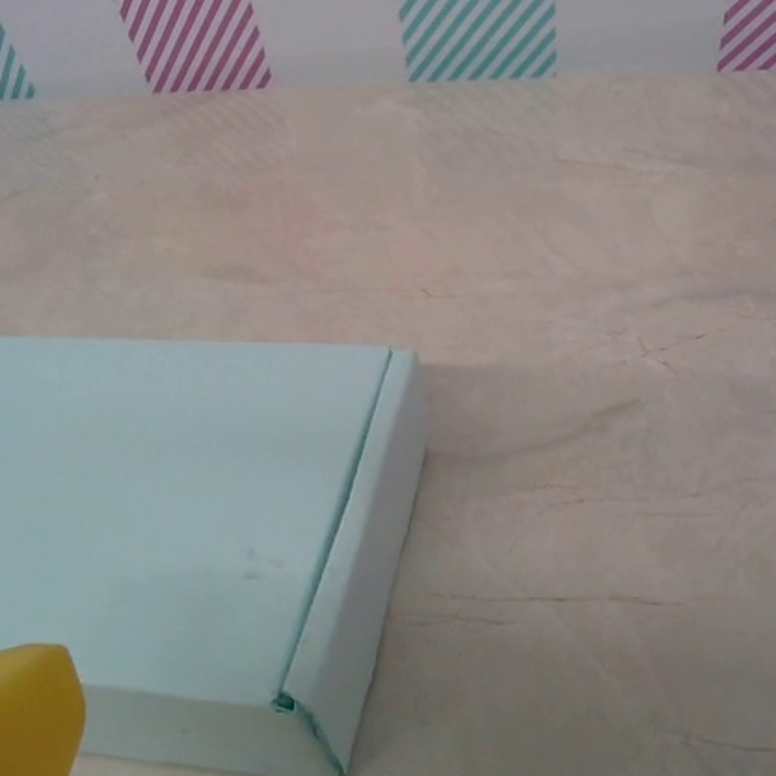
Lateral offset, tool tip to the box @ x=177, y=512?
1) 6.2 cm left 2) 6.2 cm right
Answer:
1) 6.2 cm left
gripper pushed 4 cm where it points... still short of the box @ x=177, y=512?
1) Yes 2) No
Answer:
1) Yes
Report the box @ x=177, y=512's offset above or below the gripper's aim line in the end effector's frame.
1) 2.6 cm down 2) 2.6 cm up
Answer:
1) 2.6 cm down
